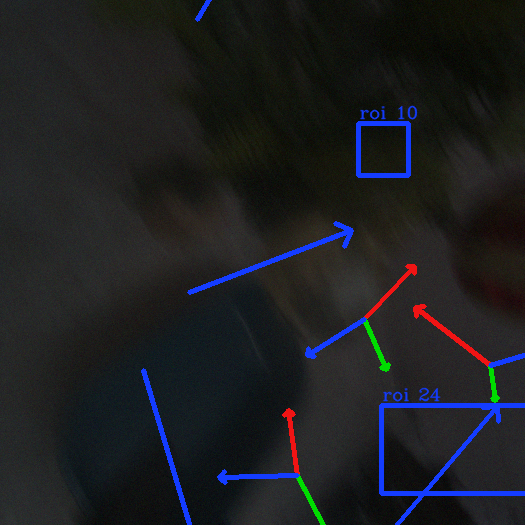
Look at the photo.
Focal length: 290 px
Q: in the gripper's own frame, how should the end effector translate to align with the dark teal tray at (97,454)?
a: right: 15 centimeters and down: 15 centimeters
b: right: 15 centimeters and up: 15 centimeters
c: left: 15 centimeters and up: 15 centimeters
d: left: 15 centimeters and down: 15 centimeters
d: left: 15 centimeters and down: 15 centimeters
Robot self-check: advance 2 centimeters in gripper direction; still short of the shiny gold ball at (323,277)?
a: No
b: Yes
b: Yes
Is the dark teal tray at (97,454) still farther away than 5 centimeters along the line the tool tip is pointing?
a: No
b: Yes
b: Yes
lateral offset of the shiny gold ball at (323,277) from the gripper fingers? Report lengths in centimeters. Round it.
Right: 2 centimeters
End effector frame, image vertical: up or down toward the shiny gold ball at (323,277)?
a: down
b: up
b: up
